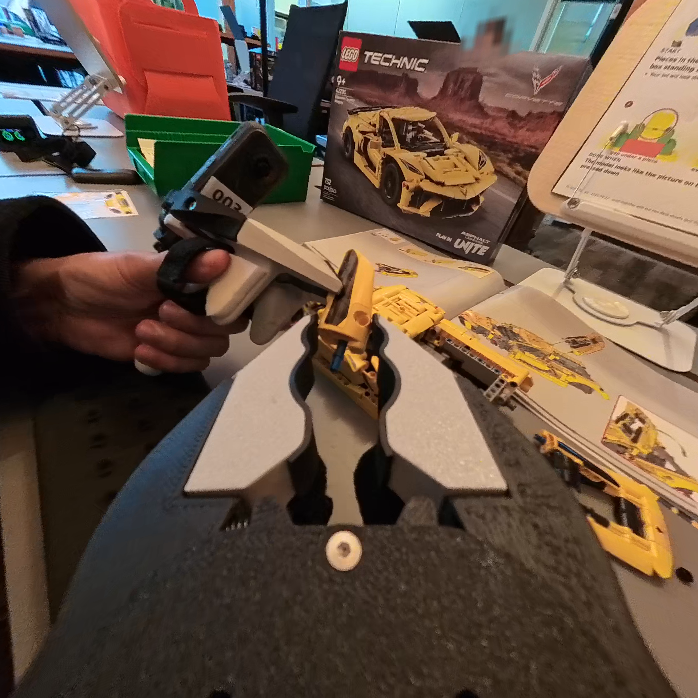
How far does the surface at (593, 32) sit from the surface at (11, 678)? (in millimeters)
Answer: 5353 mm
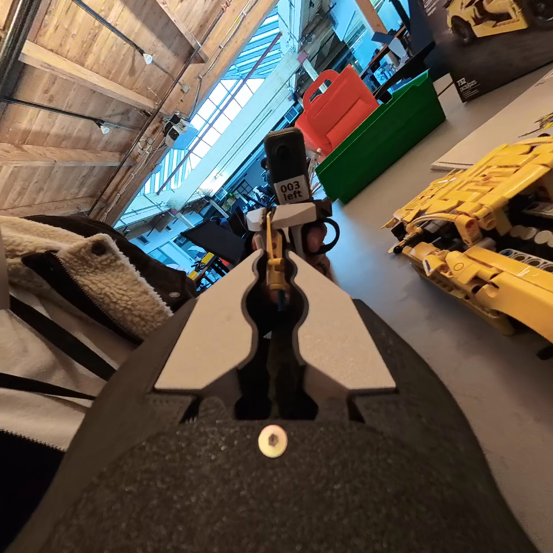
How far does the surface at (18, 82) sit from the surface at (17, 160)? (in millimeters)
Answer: 820 mm
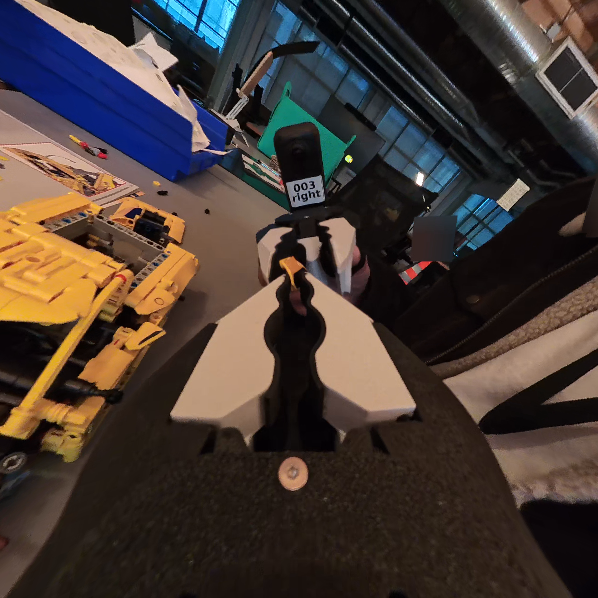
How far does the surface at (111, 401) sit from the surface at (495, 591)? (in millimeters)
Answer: 143 mm
